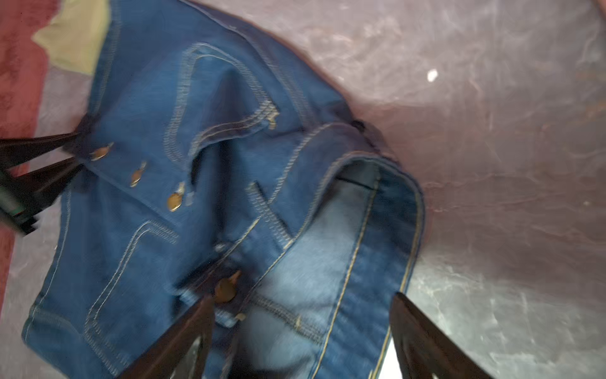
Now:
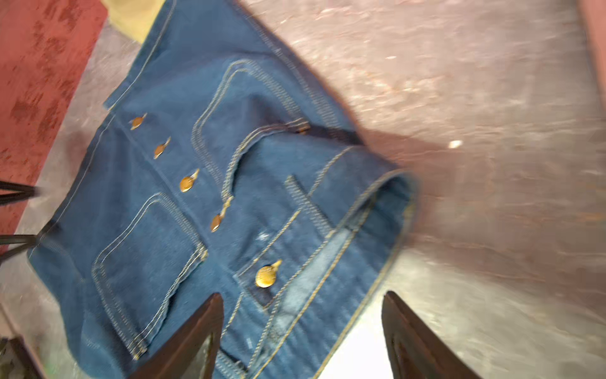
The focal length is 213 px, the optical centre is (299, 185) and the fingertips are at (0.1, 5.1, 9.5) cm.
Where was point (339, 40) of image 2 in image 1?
[286, 6]
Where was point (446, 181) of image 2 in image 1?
[432, 118]
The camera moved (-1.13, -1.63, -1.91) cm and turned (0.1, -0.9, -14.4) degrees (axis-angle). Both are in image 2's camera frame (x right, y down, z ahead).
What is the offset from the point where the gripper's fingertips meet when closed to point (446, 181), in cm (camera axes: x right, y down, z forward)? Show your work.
In image 1: (432, 118)
Lens distortion: small, but non-square pixels can throw off triangulation
Estimated depth ≈ 17.3 cm
Right of the camera = (x − centre x) × depth ÷ focal length = (446 − 299) × 17.3 ÷ 213 = 11.9 cm
Down from the camera = (y − centre y) × depth ÷ focal length = (181 − 185) × 17.3 ÷ 213 = -0.3 cm
From the fingertips = (right, down, depth) − fingertips = (11.9, -0.3, 17.3) − (0.1, 5.1, 9.5) = (11.8, -5.4, 7.8) cm
Would closing now pinch that exact spot? no
